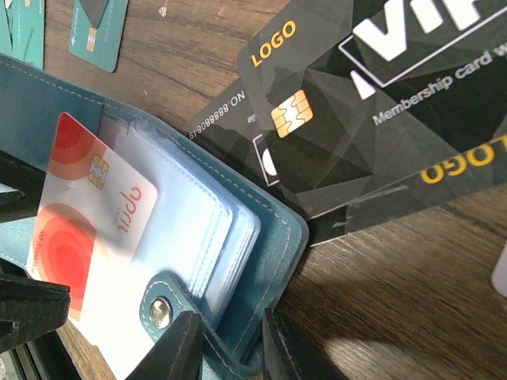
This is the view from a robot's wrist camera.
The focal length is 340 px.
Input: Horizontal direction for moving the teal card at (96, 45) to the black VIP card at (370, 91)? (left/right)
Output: right
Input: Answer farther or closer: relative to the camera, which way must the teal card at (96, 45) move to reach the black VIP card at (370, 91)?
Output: closer
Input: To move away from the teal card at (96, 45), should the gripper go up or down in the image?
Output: down
